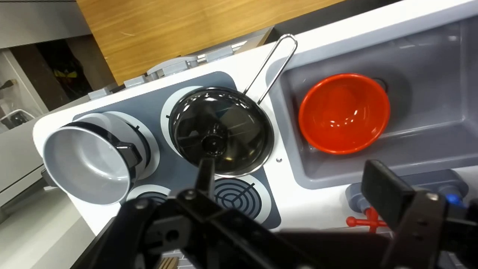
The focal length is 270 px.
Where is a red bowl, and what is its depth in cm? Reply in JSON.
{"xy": [343, 114], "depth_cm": 39.3}
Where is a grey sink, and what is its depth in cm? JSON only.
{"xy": [421, 111], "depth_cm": 38.8}
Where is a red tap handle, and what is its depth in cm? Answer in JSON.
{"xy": [370, 220], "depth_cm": 32.2}
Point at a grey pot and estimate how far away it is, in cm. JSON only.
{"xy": [90, 164], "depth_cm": 43.3}
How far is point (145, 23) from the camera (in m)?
0.843
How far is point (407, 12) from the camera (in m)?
0.274
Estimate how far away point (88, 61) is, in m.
1.157
